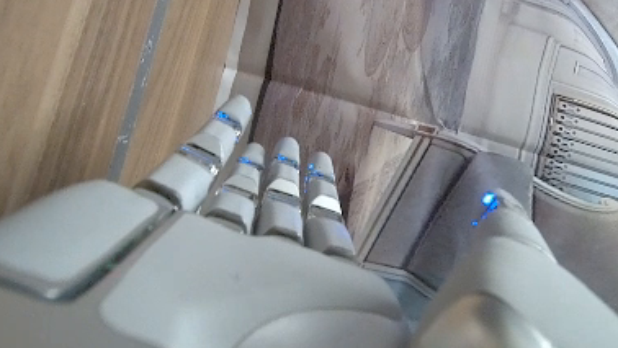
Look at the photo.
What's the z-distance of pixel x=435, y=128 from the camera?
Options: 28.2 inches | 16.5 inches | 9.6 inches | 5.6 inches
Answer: 16.5 inches
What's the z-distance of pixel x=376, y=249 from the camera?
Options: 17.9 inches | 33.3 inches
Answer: 17.9 inches
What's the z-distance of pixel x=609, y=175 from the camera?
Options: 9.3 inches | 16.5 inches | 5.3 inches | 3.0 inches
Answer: 16.5 inches
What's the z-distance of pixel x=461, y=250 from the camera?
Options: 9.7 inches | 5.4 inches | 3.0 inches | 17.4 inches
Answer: 17.4 inches
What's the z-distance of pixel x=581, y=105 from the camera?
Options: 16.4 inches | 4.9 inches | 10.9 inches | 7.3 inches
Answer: 16.4 inches
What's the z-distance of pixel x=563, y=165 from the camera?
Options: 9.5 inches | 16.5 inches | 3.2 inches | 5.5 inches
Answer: 16.5 inches
